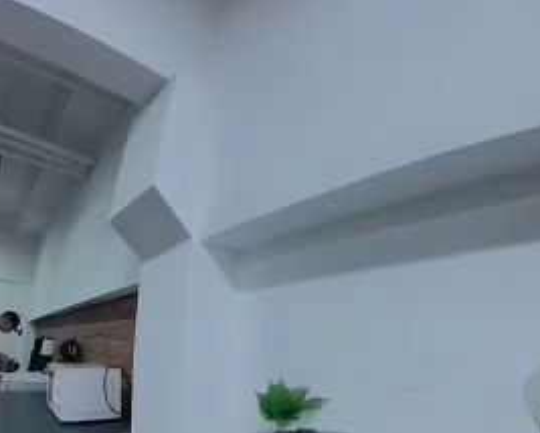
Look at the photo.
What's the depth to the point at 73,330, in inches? Approximately 95.8 in.
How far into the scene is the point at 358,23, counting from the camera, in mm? Approximately 792 mm.
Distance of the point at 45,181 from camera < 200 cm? No.
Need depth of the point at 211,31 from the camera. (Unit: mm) Approximately 1429 mm.
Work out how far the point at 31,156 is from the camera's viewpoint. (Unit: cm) Approximately 250.4 cm.
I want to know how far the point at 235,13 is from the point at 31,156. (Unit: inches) Approximately 90.8 in.
